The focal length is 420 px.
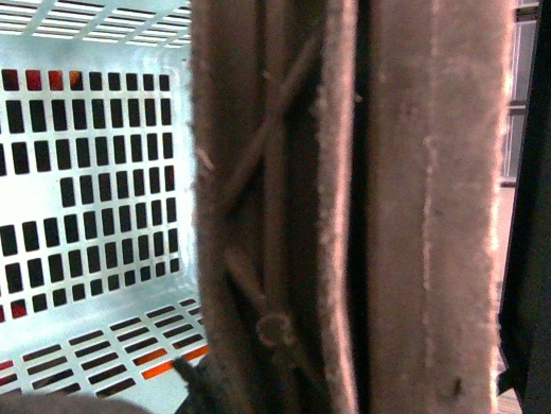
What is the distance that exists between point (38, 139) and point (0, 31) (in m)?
0.07

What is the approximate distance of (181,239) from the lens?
364mm

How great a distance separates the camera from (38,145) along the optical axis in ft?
0.91

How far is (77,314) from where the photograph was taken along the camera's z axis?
315 mm

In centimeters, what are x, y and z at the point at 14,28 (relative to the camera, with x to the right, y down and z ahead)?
(-15.0, -10.2, 23.4)

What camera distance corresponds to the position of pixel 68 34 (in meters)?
0.26

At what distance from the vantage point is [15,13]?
211mm

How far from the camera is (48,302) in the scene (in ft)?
0.99

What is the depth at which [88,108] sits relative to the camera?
0.29 m

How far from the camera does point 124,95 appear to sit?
30.4cm

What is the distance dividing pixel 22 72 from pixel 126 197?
4.37 inches

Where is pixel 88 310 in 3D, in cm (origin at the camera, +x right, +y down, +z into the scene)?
(-14.3, 7.9, 32.0)

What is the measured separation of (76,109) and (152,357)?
0.18m

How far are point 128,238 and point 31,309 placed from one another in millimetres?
83

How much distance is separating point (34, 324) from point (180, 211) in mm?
135

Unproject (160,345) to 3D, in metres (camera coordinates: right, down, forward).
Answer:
(-0.083, 0.100, 0.304)

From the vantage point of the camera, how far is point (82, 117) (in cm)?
28.9

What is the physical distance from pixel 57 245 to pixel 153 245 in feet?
0.24
